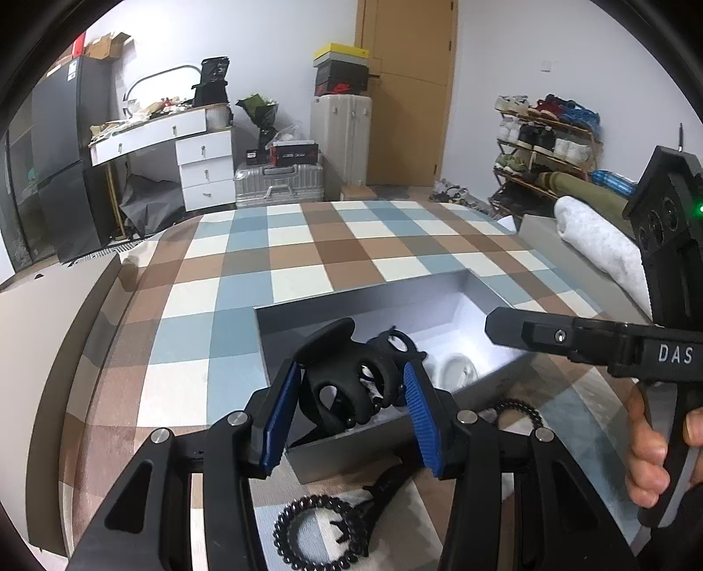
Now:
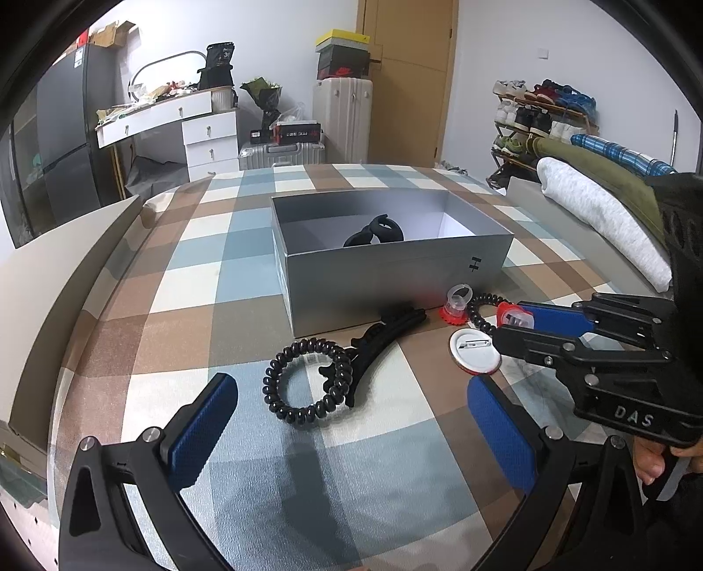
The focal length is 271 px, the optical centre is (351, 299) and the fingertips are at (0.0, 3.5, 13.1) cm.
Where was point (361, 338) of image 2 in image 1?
[373, 485]
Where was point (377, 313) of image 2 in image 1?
[389, 449]
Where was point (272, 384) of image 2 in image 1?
[282, 537]
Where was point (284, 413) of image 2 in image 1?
[299, 567]
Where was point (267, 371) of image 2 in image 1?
[276, 525]
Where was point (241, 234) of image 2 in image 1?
[230, 315]
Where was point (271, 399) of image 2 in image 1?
[284, 552]
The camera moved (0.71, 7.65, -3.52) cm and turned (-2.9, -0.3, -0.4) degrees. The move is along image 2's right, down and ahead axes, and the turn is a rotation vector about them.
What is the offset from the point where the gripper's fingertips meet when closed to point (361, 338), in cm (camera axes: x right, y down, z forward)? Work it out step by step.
In image 1: (373, 485)
Lens distortion: too large to triangulate
Depth ≈ 17.0 cm
Right of the camera = (x - centre x) * depth / focal length = (361 - 351) * 17.0 / 271 = 0.6 cm
Down from the camera = (y - centre y) * depth / focal length = (338 - 299) * 17.0 / 271 = 2.4 cm
From the fingertips = (right, down, depth) - fingertips = (0.6, 2.4, 17.0) - (0.0, 3.5, 13.1) = (0.6, -1.1, 3.9) cm
Would the fingertips close on that exact spot? no
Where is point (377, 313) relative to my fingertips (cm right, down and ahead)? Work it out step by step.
In image 1: (389, 449)
Lens distortion: too large to triangulate
Depth ≈ 18.8 cm
Right of the camera = (x - centre x) * depth / focal length = (377 - 351) * 18.8 / 271 = 1.8 cm
Down from the camera = (y - centre y) * depth / focal length = (313 - 299) * 18.8 / 271 = 1.0 cm
From the fingertips = (right, down, depth) - fingertips = (1.8, 1.0, 18.8) - (0.0, 3.5, 13.1) = (1.8, -2.5, 5.7) cm
Would the fingertips close on that exact spot? no
